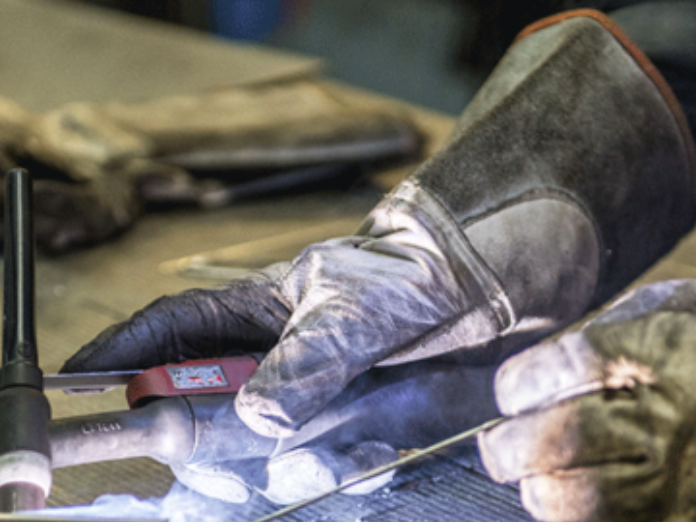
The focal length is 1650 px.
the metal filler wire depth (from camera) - 75cm.
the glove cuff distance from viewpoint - 80cm.
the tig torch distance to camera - 73cm.
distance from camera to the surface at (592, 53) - 83cm.
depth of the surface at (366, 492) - 78cm.
